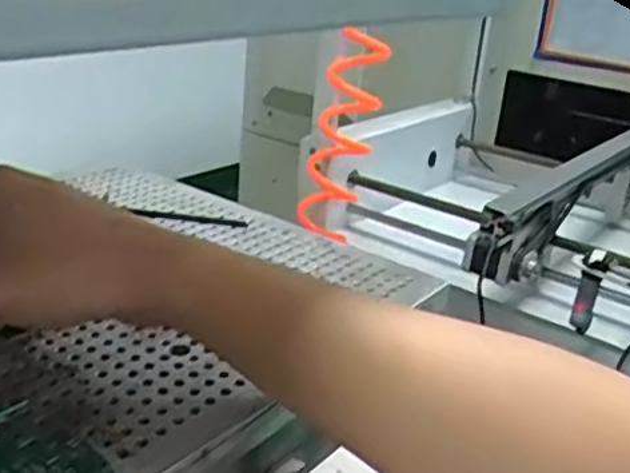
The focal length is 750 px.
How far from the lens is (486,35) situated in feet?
4.178

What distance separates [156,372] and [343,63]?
0.608 m

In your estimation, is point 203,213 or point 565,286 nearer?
point 203,213

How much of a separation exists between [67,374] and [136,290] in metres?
0.073

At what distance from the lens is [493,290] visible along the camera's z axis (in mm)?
835

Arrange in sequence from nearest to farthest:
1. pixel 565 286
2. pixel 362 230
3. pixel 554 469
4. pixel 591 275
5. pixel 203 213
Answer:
pixel 554 469
pixel 203 213
pixel 591 275
pixel 565 286
pixel 362 230

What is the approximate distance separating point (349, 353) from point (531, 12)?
3.883ft

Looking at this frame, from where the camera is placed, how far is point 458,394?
28.8 cm

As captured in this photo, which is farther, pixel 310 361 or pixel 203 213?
pixel 203 213

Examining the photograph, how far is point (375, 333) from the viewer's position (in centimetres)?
29.0

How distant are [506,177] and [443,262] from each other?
411 mm

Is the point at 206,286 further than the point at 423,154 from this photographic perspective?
No

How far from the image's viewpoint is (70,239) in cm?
29.8

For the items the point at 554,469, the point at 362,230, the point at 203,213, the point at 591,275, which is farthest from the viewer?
the point at 362,230

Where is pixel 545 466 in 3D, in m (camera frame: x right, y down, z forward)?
(0.085, 0.085, 0.281)

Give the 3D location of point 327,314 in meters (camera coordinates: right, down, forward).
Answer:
(0.005, 0.030, 0.289)

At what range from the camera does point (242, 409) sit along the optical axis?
0.334 meters

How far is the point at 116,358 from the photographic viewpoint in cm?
35.9

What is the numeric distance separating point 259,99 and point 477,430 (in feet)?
5.535

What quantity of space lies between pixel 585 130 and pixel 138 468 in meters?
1.518

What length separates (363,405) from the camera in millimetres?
298

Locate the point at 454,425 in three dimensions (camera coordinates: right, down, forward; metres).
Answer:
(0.053, 0.072, 0.289)

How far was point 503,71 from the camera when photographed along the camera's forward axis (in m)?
1.456
